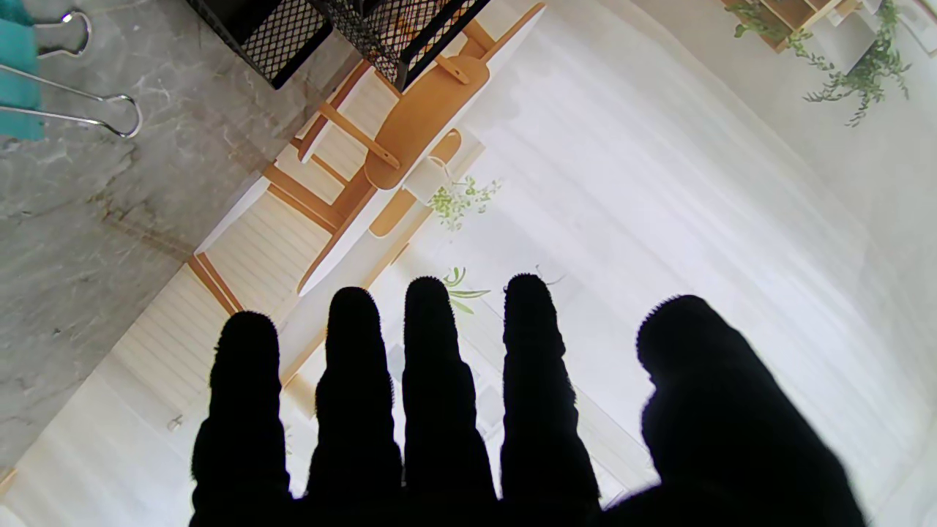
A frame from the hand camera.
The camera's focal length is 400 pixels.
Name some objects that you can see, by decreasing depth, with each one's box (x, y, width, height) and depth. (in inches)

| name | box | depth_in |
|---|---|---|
| green potted plant | [441, 267, 49, 48] | 17.5 |
| green potted plant | [429, 176, 72, 55] | 17.3 |
| black mesh metal basket | [186, 0, 146, 89] | 9.2 |
| black mesh metal basket | [310, 0, 179, 91] | 7.9 |

